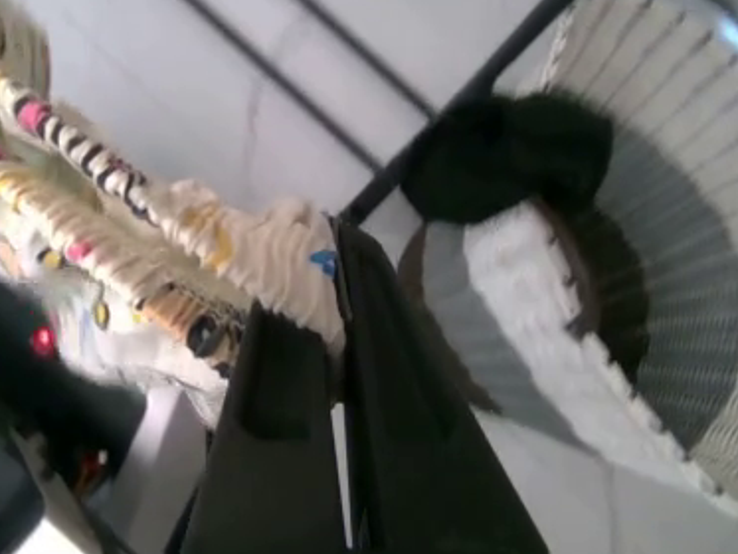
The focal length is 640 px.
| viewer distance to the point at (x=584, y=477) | 1075 millimetres |
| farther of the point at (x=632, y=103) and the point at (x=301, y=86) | the point at (x=301, y=86) |
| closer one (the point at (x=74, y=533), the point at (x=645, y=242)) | the point at (x=74, y=533) |
